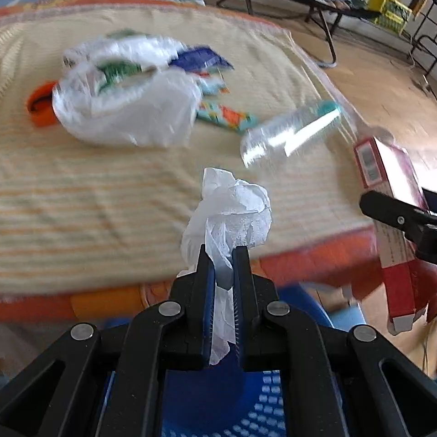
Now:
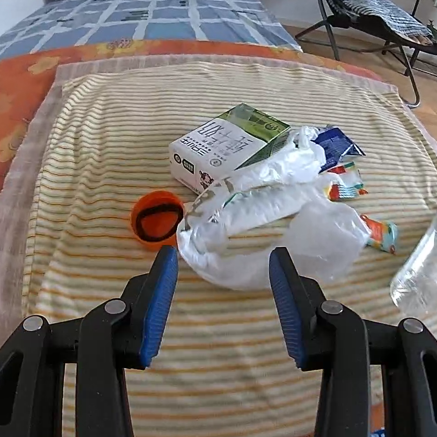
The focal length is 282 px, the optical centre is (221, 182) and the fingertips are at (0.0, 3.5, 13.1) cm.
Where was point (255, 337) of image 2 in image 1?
[111, 183]
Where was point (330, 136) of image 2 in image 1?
[199, 51]
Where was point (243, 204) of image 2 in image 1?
[114, 93]
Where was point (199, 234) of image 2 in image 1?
[69, 100]
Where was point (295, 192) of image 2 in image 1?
[151, 79]
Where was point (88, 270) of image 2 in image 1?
out of view
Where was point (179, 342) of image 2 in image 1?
[50, 187]
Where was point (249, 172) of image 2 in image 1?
[104, 49]
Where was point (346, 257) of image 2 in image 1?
[176, 105]
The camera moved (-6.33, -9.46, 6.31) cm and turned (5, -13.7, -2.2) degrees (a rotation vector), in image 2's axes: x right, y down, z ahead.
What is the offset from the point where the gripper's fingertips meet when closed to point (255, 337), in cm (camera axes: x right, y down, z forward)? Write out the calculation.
In image 1: (111, 183)
Lens distortion: too large to triangulate
Depth by eye ≈ 18.4 cm
Right of the camera ≈ 2.5 cm
Down from the camera ≈ 11.5 cm
From the fingertips = (right, down, depth) − fingertips = (2.5, 11.5, 18.4) − (0.0, 3.5, 13.1) = (2.5, 8.0, 5.3) cm
Is that point where the fingertips would close? no
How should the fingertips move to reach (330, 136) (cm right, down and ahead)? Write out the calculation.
In image 1: (199, 51)
Lens distortion: too large to triangulate
Depth by eye ≈ 31.0 cm
Right of the camera ≈ 12.7 cm
Down from the camera ≈ -5.4 cm
From the fingertips = (right, down, depth) − fingertips = (12.7, -5.4, 31.0) − (0.0, 3.5, 13.1) = (12.7, -8.9, 17.9) cm
Is that point where the fingertips would close? no
